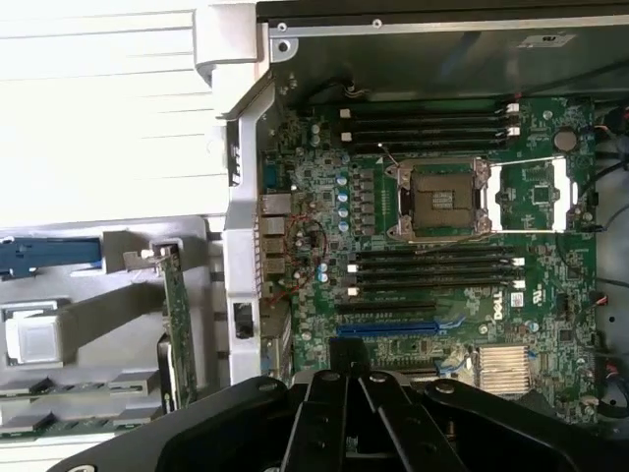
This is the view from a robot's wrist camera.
1. what's the real distance the point at <182, 330> to the point at <71, 260>
Round it.
10cm
2. depth of the point at <329, 27>
Round it.
20cm
3. Tell me if the point at <454, 257> is beyond 70cm from the camera.
nope
4. The point at <71, 260> and the point at <128, 394>: which of them is farther from the lens?
the point at <128, 394>
5. Which is farther from the spot the photo was taken from, the point at <419, 419> or the point at <605, 186>?
the point at <605, 186>
6. How far does the camera sit from the point at <182, 330>? Round it.
33cm
7. How far does the point at <419, 419> sit from the point at <605, 186>? Round it.
40cm
8. How far apart are the point at <329, 27> and the point at <454, 257> in real space, point to point? Round it.
24cm
